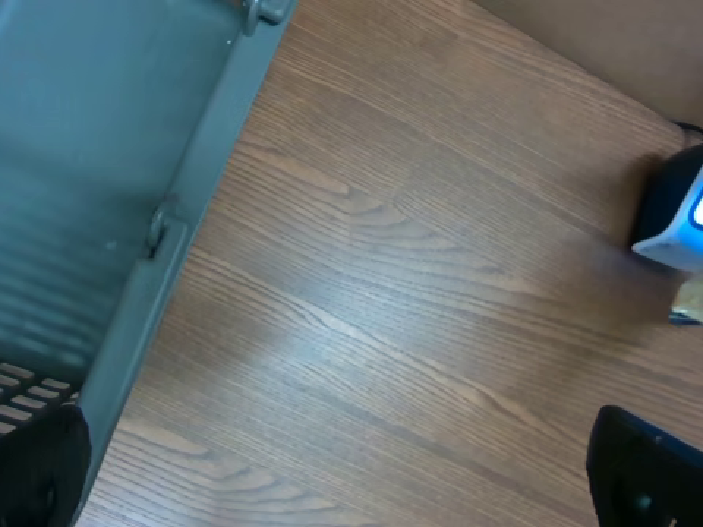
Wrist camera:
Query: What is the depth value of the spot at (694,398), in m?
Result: 0.549
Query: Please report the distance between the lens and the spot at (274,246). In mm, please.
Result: 463
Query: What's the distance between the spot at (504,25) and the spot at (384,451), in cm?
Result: 47.7
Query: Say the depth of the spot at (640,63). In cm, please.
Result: 52.0
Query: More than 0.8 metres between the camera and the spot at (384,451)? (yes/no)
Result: no
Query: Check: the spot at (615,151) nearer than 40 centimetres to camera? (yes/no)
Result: no
